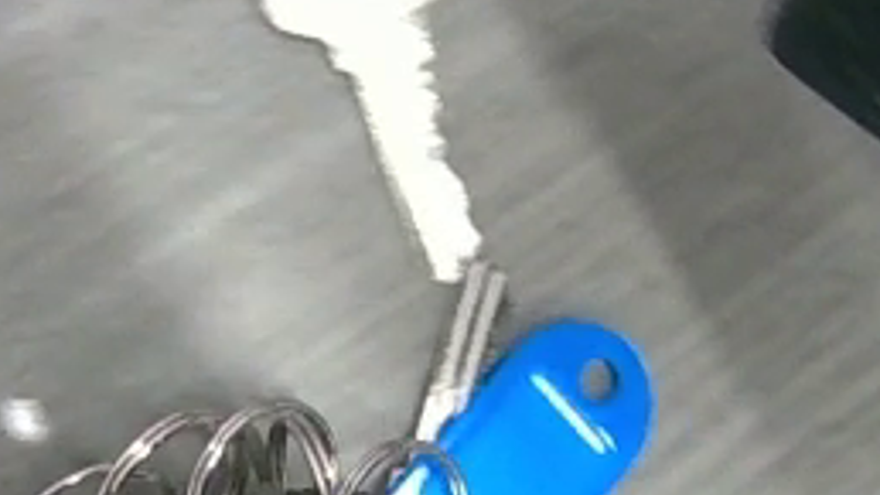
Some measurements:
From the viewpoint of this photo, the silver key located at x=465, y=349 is 169 millimeters away.
